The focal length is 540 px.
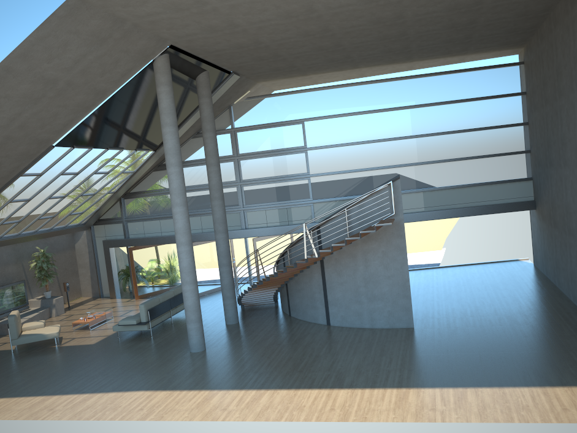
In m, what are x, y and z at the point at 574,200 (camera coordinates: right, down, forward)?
(6.61, -0.36, 12.47)

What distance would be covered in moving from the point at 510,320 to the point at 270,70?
9.71 metres

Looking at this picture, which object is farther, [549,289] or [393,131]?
[393,131]

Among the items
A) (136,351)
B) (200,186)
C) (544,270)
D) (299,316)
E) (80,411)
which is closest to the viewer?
(80,411)

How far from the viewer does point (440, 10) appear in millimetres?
11932

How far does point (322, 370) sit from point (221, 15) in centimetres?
723

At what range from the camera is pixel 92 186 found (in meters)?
17.6

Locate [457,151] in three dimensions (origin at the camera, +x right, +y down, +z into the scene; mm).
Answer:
(5536, -2115, 17739)

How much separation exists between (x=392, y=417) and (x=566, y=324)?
5710 millimetres

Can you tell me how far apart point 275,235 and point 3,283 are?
9209 mm

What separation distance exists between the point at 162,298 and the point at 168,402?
19.3ft

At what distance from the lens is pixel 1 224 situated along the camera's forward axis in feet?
51.7

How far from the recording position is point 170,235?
19753mm

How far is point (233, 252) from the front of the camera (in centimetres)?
2086

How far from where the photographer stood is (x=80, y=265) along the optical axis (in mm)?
21945

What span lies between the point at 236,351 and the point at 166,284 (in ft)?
30.5

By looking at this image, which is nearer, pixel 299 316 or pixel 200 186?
pixel 299 316

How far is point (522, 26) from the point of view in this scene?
1428cm

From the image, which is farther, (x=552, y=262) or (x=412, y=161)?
(x=412, y=161)

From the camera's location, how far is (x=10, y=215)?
15.6 meters

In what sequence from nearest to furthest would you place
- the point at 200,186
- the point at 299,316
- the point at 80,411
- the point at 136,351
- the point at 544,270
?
the point at 80,411 → the point at 136,351 → the point at 299,316 → the point at 544,270 → the point at 200,186

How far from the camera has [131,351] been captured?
44.5ft

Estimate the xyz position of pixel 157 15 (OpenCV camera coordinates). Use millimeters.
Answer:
(-2450, -3768, 10288)
